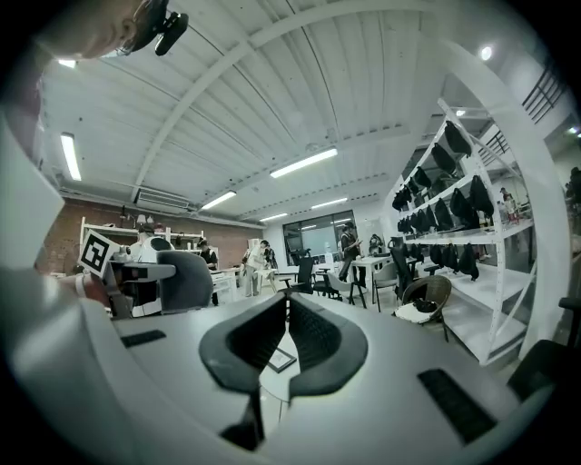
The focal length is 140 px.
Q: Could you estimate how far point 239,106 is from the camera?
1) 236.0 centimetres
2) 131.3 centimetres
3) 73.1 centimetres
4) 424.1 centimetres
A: 2
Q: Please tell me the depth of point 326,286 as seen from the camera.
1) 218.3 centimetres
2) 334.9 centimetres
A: 1
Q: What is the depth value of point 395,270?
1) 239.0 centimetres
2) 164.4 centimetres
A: 2
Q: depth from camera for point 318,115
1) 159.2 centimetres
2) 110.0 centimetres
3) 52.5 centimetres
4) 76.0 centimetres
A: 1
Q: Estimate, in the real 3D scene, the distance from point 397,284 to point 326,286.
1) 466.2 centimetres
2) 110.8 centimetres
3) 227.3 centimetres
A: 2
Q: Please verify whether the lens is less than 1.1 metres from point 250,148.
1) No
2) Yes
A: 1
